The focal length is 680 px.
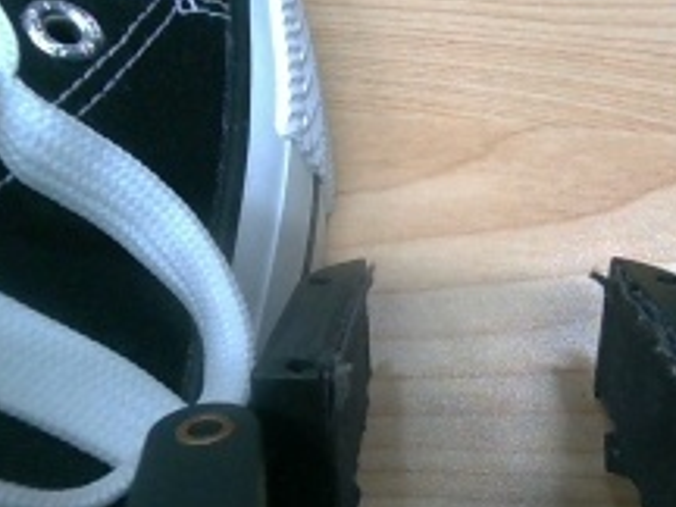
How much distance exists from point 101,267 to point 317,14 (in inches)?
4.08

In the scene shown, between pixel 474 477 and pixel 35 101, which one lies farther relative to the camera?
pixel 474 477

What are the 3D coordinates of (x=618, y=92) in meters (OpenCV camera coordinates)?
(0.061, -0.035, 0.143)

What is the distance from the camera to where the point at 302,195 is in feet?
0.370

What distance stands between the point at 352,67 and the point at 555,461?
0.318 ft

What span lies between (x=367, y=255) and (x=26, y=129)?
0.211ft

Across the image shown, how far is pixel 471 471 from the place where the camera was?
104mm

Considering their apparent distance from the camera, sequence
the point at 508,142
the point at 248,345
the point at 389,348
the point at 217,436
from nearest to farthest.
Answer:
1. the point at 217,436
2. the point at 248,345
3. the point at 389,348
4. the point at 508,142

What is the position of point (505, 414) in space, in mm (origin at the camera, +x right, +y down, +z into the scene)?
(28, 26, 108)

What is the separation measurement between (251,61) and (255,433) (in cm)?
6.7

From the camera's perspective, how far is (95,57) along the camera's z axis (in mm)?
98

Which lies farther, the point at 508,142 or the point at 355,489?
the point at 508,142

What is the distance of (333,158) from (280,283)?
56mm

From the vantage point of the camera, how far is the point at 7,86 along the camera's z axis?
3.18 inches

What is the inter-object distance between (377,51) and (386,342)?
0.074 metres

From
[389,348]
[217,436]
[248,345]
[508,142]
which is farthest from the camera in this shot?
[508,142]

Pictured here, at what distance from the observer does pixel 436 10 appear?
0.164 m

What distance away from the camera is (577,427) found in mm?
105

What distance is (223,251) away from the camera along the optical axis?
9.2 cm

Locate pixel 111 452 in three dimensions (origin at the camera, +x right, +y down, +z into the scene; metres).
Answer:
(-0.026, 0.023, 0.082)

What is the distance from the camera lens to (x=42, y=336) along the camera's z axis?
0.079 meters

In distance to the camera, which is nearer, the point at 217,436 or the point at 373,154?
the point at 217,436

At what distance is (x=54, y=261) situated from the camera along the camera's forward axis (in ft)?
0.273
